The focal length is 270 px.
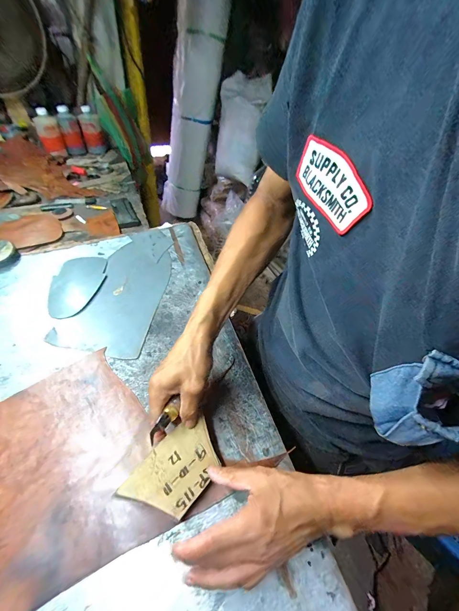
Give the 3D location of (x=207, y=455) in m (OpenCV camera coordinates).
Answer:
(-0.028, 0.187, 0.332)

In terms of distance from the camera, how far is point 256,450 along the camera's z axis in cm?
35.8

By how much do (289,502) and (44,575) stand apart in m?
0.262

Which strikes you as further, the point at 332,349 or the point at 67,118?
the point at 67,118

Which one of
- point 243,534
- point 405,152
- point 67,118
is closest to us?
point 405,152

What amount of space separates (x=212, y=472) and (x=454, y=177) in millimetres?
336

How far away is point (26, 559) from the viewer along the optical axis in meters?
0.278

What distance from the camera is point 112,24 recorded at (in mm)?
1015

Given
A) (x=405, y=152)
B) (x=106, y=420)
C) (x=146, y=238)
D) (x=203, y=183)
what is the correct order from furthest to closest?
(x=203, y=183) → (x=146, y=238) → (x=106, y=420) → (x=405, y=152)

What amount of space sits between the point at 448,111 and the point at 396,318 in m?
0.130

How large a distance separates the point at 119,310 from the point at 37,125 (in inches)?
33.91

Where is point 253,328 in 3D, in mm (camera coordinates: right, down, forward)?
(50, 48, 569)

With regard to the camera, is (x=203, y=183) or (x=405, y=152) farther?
(x=203, y=183)

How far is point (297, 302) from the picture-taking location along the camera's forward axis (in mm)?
313

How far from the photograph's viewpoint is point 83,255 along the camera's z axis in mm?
594

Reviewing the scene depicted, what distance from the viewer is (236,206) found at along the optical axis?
1881 mm

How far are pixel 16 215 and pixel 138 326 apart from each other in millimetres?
555

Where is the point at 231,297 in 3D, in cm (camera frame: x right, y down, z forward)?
(0.2, -1.1, 36.2)

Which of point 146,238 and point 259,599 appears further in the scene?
point 146,238

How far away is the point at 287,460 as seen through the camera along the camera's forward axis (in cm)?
34.9

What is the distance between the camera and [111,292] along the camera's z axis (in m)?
0.529

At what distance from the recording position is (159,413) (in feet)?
1.043

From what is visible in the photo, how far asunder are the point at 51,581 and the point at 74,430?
14.7 centimetres
